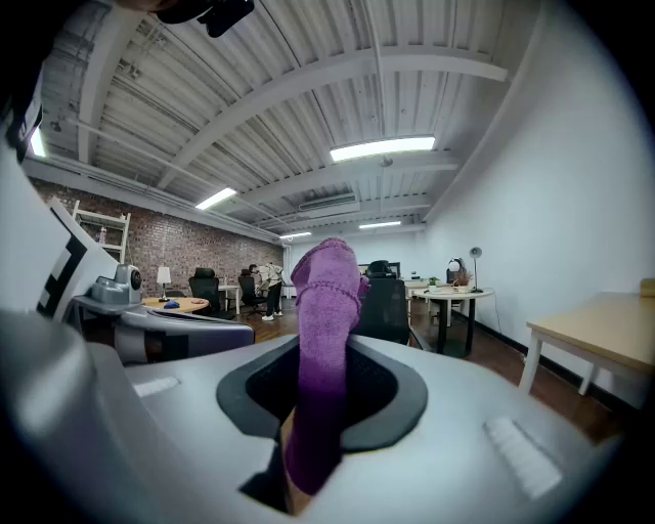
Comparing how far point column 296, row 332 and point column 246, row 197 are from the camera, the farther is point column 246, row 197.
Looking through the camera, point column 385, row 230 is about 496 centimeters away.
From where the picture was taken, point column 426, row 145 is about 130 centimeters away.
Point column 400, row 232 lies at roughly 511 centimeters from the camera.
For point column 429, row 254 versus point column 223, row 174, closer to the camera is point column 223, row 174.
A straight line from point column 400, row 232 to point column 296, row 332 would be 465 centimeters long.
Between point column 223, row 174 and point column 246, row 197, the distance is 78 centimeters.
